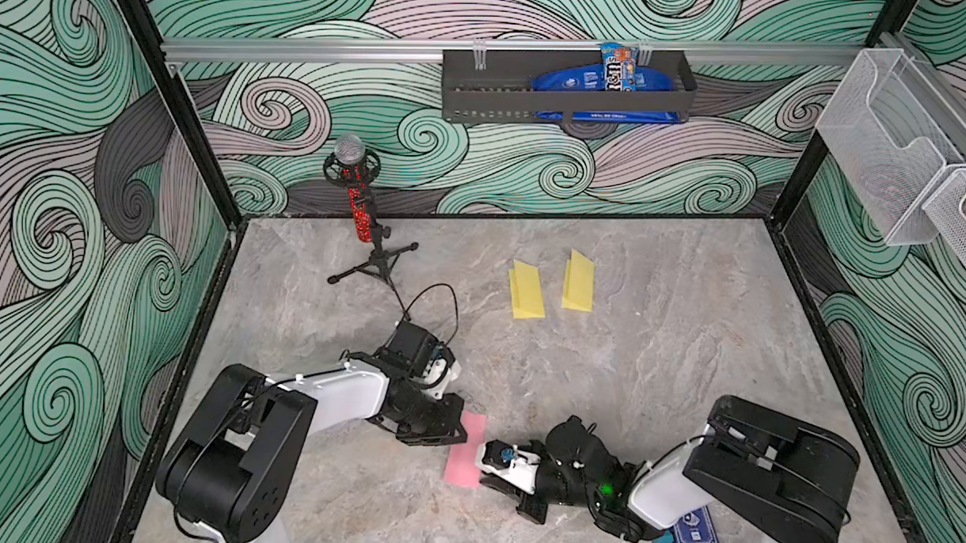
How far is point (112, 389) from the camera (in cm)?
87.7
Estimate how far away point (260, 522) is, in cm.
48.5
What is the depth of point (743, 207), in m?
1.265
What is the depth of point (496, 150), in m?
1.151
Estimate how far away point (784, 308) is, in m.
1.088
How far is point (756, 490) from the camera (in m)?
0.483
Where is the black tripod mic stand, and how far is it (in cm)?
(359, 167), 97.7 cm
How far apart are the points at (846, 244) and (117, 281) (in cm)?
125.2
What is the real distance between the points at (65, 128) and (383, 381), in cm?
56.3
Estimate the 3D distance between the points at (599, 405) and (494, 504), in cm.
23.9
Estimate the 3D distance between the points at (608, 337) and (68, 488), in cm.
85.3
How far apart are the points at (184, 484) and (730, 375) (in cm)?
84.9
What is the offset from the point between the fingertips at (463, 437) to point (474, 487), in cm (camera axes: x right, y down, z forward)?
1.8, 5.9, -5.3
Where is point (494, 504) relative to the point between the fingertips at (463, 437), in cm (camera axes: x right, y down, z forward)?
4.8, 8.1, -6.1
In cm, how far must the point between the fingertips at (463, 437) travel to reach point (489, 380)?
11.4
